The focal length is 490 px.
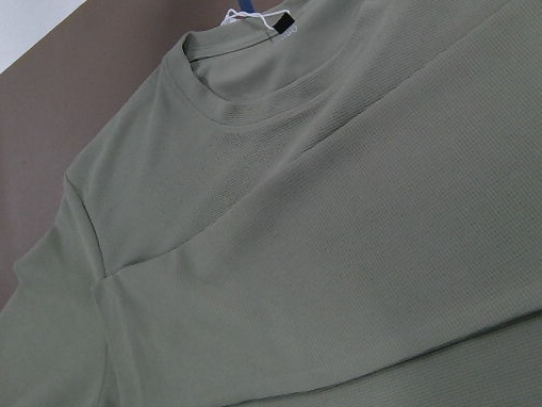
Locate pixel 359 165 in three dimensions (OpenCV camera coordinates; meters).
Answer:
(0.058, -0.025, 0.320)

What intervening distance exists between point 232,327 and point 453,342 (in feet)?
0.49

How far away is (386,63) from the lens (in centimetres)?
32.0

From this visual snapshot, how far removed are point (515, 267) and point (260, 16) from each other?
0.25 meters

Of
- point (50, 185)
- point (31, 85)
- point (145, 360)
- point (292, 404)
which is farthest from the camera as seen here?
point (31, 85)

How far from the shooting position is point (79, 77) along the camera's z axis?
1.572 ft

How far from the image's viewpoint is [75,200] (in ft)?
1.49

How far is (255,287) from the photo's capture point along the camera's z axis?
34.7 cm

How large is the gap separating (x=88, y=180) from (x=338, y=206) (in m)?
0.24

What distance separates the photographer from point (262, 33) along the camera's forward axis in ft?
1.23

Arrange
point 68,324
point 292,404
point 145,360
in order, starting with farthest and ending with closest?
point 68,324, point 145,360, point 292,404

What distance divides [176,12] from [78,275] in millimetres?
245

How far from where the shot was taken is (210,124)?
390mm

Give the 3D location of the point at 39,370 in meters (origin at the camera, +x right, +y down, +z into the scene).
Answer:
(-0.206, 0.148, 0.451)

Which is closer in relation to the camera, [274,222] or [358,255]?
[358,255]

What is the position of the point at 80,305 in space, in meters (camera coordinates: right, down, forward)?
(-0.165, 0.088, 0.436)

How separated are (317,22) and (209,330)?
0.774 ft

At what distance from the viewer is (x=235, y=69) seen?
38.4 cm

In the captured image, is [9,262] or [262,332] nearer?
[262,332]

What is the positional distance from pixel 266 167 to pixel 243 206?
33 millimetres

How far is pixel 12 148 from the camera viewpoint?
517 millimetres

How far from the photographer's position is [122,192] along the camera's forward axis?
428mm

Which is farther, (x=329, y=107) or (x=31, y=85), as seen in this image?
(x=31, y=85)
